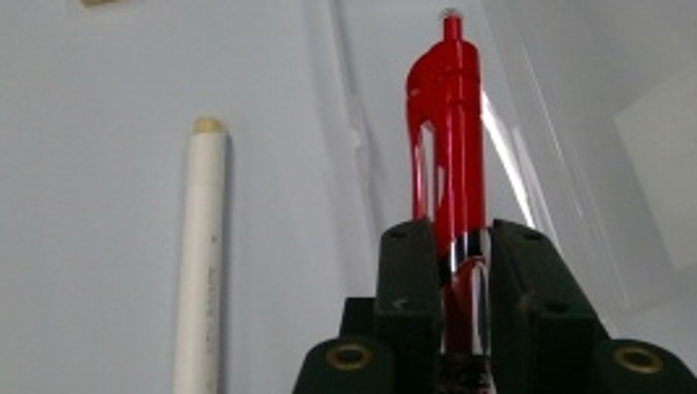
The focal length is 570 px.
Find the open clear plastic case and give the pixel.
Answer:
[635,79]

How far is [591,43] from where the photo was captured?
0.792 ft

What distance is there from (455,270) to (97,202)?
0.16 meters

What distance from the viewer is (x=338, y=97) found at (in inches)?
9.08

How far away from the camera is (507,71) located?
0.23 metres

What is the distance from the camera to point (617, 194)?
20.8cm

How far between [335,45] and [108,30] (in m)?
0.09

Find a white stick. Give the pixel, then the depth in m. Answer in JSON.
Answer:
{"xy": [202, 275], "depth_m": 0.189}

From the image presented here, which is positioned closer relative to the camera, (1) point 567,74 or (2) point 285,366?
(2) point 285,366

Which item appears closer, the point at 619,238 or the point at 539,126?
the point at 619,238

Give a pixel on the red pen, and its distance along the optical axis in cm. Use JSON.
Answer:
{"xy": [452, 173], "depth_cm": 10.2}

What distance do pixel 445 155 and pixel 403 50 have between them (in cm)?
14.7

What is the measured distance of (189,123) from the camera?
0.23 meters

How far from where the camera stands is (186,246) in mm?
194

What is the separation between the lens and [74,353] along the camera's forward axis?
7.39 inches

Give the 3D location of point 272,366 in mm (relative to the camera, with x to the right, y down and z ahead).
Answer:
(-24, 55, 184)

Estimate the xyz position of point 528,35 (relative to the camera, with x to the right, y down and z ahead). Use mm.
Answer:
(79, -71, 244)

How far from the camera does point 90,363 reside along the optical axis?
18.6cm

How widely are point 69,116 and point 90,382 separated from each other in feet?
0.34
